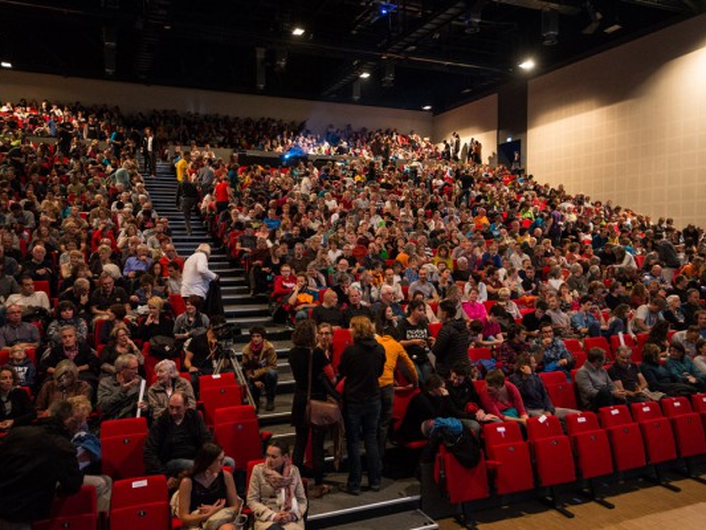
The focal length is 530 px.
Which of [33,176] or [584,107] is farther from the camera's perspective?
[584,107]

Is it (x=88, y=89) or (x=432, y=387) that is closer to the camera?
(x=432, y=387)

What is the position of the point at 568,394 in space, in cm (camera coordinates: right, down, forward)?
(224, 134, 560)

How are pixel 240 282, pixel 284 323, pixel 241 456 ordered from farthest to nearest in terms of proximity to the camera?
pixel 240 282 → pixel 284 323 → pixel 241 456

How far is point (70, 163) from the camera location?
11851 millimetres

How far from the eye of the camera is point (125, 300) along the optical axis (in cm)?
587

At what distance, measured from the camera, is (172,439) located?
3.72 meters

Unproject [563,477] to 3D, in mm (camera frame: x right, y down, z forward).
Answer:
(1809, 1829, 4635)

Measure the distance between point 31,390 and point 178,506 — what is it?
197cm

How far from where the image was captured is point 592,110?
1606 centimetres

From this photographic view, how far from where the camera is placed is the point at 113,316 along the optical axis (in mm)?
5317

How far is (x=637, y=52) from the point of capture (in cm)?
1459

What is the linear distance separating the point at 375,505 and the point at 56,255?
5.50 metres

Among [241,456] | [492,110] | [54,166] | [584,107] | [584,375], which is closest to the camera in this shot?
[241,456]

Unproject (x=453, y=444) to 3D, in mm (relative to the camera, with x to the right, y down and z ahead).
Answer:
(798, 1427, 4261)

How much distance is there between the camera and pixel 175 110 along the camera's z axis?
19.9 metres

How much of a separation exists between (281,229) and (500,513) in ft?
19.3

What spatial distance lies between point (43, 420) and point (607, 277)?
8612mm

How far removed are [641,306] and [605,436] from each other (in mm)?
3216

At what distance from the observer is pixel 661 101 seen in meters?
14.1

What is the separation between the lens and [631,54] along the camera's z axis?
14.8 meters

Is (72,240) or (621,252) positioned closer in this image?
(72,240)

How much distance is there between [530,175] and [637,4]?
6012 mm
